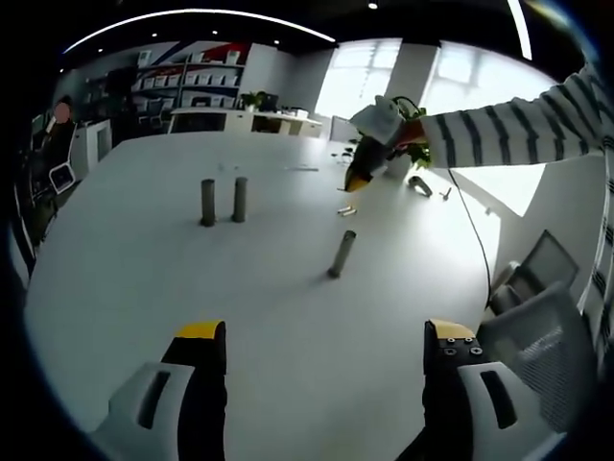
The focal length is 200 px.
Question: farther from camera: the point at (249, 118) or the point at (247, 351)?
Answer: The point at (249, 118), it's more distant.

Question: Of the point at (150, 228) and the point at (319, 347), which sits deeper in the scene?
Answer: The point at (150, 228) is the more distant one.

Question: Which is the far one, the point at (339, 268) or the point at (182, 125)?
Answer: My answer is the point at (182, 125).

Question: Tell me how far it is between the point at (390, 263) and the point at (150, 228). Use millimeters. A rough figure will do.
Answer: I'd say 377 millimetres.

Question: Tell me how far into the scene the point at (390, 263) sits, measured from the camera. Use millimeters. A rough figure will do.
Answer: Roughly 310 millimetres from the viewpoint.

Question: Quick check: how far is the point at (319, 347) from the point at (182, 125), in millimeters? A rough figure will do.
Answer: ~4904 millimetres

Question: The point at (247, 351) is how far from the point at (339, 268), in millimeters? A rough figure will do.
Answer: Straight line: 144 millimetres.

